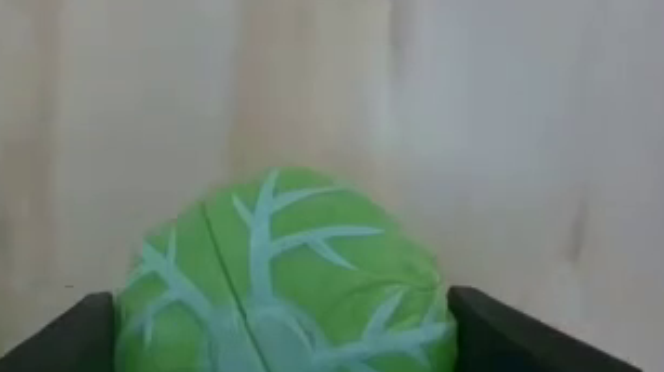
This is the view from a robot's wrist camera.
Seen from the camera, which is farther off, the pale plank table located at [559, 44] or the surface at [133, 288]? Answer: The pale plank table located at [559, 44]
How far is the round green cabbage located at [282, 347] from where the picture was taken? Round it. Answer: 0.09 m
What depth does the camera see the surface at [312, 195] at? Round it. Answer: 0.10 m
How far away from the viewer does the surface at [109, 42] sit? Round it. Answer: 0.16 m
